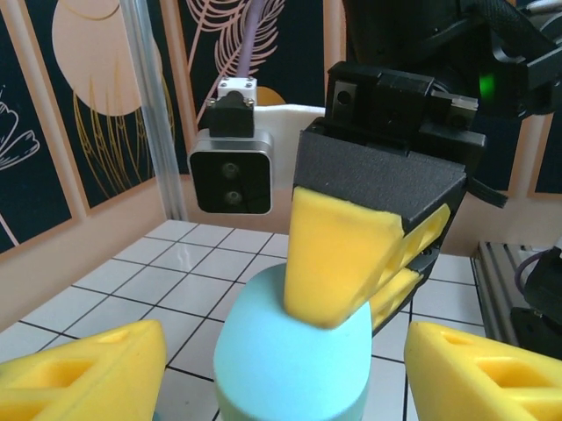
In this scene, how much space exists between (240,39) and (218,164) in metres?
0.64

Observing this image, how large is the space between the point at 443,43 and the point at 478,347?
0.17 metres

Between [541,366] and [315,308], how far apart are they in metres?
0.05

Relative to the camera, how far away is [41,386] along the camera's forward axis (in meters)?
0.07

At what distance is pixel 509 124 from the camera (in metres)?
0.60

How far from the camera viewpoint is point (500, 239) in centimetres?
68.9

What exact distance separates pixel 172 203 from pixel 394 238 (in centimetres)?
88.0

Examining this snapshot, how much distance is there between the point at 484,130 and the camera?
0.62 meters

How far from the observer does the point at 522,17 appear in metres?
0.18

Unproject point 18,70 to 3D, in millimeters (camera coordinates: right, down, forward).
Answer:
(-420, -228, 553)

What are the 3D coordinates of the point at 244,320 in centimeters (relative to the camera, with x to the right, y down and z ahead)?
(-0.9, 2.9, 9.4)

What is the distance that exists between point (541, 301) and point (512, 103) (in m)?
0.28

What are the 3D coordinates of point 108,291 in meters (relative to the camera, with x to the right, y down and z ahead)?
(-0.309, 0.143, 0.624)

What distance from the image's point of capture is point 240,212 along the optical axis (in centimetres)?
19.3

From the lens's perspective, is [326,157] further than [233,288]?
No

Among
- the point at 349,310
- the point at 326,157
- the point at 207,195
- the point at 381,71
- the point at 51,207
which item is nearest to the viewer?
the point at 349,310

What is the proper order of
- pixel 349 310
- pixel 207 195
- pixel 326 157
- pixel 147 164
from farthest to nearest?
1. pixel 147 164
2. pixel 207 195
3. pixel 326 157
4. pixel 349 310

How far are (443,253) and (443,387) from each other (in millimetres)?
743

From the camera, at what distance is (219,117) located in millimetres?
168

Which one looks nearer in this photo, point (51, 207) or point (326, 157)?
point (326, 157)

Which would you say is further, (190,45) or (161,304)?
(190,45)

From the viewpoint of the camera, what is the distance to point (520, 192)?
64.3cm

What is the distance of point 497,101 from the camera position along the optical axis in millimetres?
207
